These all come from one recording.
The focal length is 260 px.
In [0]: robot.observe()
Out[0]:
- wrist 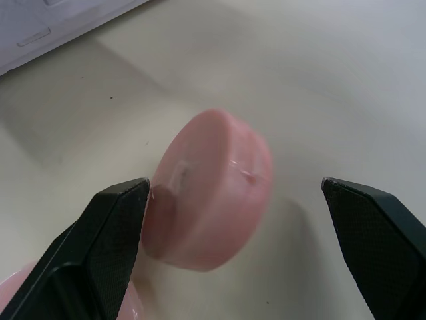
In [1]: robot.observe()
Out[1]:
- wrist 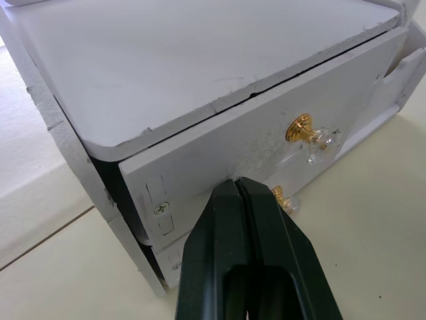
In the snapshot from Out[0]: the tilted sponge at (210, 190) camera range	7.2 cm.
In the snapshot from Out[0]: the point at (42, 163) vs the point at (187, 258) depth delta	5.0 cm.
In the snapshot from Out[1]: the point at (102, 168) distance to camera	7.1 cm.
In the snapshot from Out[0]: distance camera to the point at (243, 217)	7.3 cm.
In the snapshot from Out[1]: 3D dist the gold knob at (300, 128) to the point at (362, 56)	3.9 cm.
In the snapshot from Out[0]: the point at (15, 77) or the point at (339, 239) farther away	The point at (15, 77).
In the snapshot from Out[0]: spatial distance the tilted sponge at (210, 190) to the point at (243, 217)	1.2 cm.
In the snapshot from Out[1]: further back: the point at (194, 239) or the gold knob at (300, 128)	The gold knob at (300, 128).
